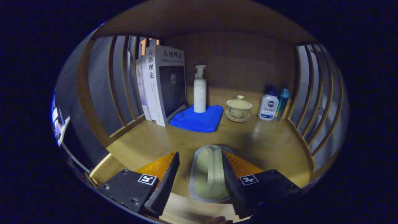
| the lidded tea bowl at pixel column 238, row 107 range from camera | 28.5cm |
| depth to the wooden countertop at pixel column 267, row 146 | 20.2cm |
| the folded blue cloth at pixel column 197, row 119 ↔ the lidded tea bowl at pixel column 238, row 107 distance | 12.9cm |
